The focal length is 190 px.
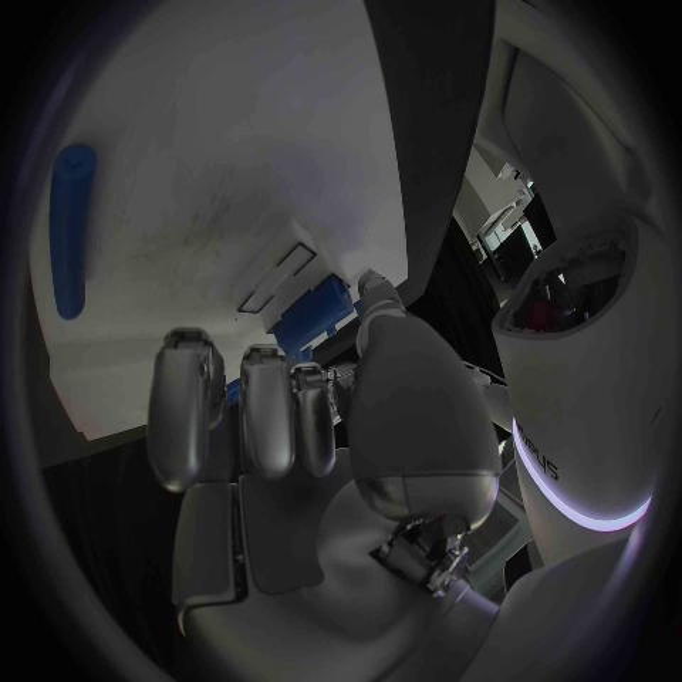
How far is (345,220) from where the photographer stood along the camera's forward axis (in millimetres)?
115

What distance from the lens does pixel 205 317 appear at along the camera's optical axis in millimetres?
114

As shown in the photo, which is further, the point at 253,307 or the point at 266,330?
the point at 266,330

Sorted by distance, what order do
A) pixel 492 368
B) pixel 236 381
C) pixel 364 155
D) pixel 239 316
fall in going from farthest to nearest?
1. pixel 492 368
2. pixel 236 381
3. pixel 239 316
4. pixel 364 155

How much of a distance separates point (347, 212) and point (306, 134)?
0.056m

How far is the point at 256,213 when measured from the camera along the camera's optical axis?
77 millimetres

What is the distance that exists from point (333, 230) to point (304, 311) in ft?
0.157

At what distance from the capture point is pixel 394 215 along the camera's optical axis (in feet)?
0.448

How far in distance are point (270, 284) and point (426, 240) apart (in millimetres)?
212

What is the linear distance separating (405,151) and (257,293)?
11.1 cm

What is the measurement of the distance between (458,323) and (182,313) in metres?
1.352

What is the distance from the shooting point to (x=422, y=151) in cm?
9.0

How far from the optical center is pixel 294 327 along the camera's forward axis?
13.4 cm

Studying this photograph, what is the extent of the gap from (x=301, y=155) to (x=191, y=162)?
0.043 metres

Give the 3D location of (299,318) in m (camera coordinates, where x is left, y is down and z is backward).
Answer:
(0.026, -0.012, -0.132)

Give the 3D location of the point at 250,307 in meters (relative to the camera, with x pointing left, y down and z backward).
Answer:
(0.055, -0.017, -0.114)

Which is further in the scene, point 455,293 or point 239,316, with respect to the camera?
point 455,293

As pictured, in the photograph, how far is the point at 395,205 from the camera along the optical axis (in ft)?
0.415

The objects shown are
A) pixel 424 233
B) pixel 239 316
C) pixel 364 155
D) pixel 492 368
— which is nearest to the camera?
pixel 364 155

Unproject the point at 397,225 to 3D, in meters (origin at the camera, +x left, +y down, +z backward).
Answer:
(-0.054, -0.082, -0.152)

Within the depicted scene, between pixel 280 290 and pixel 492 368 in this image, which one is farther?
pixel 492 368

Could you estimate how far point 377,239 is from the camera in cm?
15.5

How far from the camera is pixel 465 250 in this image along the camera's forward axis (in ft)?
3.464
